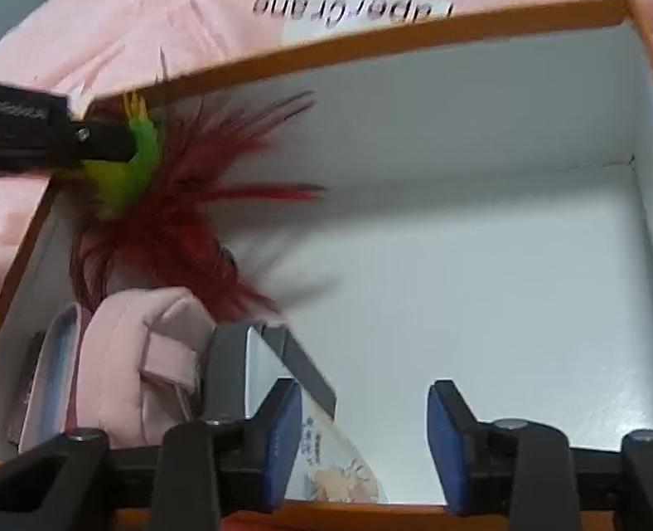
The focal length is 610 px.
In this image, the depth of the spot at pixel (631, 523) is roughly 0.072 meters.
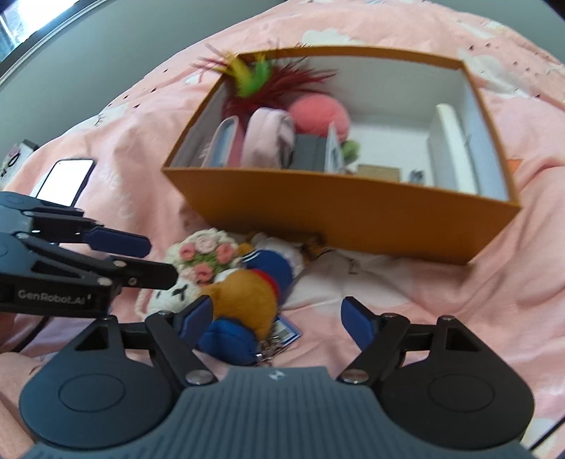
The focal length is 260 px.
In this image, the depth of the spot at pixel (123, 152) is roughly 0.257 meters.
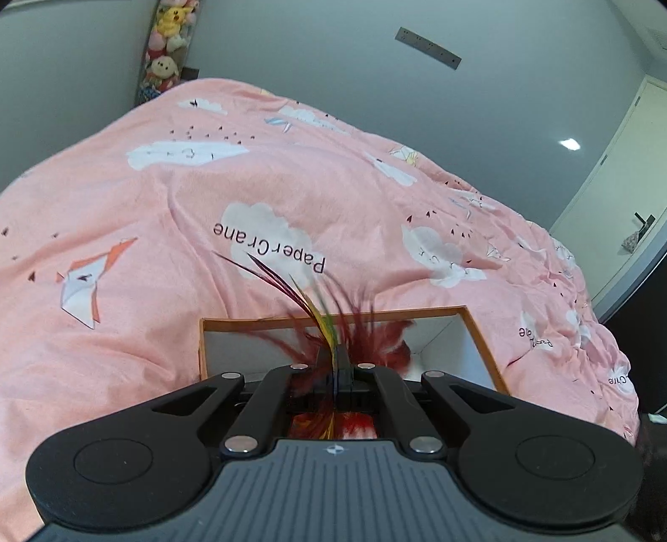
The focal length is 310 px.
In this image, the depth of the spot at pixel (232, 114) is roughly 0.758 meters.
